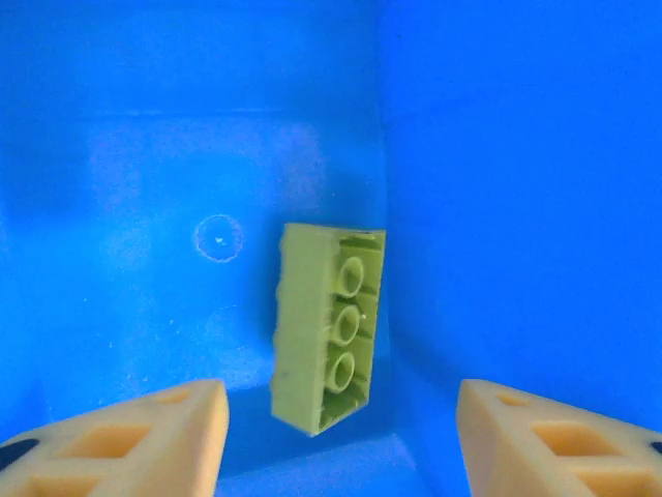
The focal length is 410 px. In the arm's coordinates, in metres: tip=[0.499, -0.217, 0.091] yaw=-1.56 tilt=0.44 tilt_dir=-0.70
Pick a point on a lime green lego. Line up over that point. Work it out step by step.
Lime green lego: at (326, 331)
Going straight down, the gripper lands at: (311, 355)
Gap right in the image ≈ 0.005 m
Gap up in the image ≈ 0.007 m
Image right, in the arm's axes = (cos(yaw), sin(yaw)) = (cos(-1.56), sin(-1.56)) = (0.011, -1.000)
Image up, in the arm's axes = (-sin(yaw), cos(yaw)) = (1.000, 0.011)
Move = gap right × image right + gap up × image up = 0.005 × (0.011, -1.000) + 0.007 × (1.000, 0.011) = (0.007, -0.005) m
New position = tip + move = (0.499, -0.217) + (0.007, -0.005) = (0.506, -0.222) m
Distance to move = √(0.007² + (-0.005)²) = 0.009 m
Lined up before the move (within 0.02 m)? 0.009 < 0.02, so yes
